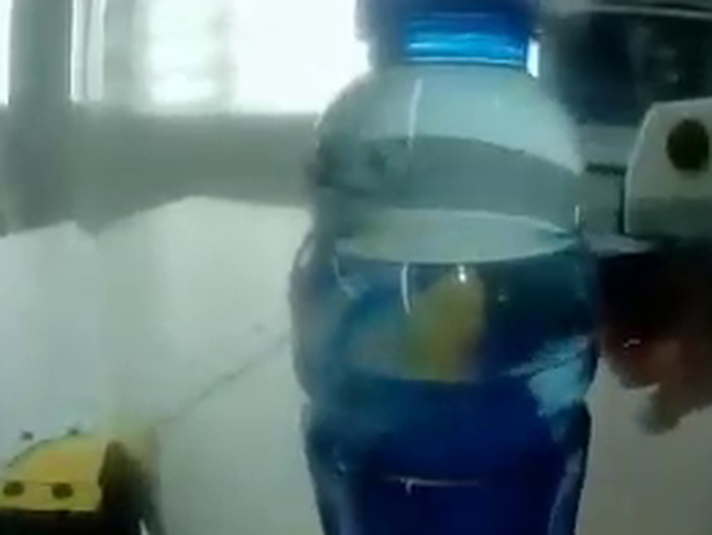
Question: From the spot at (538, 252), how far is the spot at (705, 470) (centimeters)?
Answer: 27.6 cm or so.

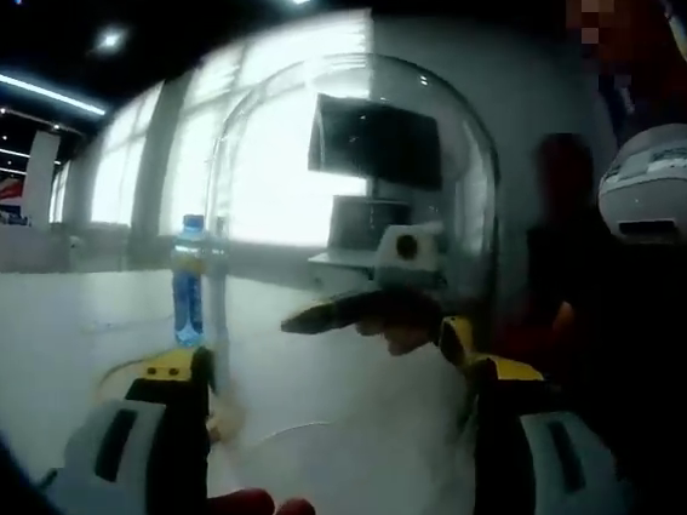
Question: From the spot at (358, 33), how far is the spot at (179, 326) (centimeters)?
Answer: 207.6 cm or so.

